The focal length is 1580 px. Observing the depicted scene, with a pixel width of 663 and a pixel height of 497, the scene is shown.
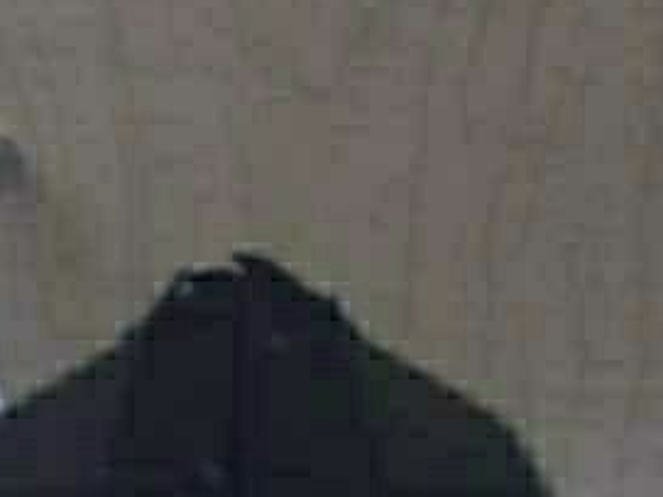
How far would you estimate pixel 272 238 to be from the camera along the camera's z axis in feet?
1.087

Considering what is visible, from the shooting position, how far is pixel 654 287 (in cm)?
32.0

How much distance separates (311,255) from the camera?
332 millimetres

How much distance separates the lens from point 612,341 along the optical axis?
1.086 feet

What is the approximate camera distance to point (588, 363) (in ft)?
1.103

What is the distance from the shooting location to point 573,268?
32.1 centimetres

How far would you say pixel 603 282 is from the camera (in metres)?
0.322
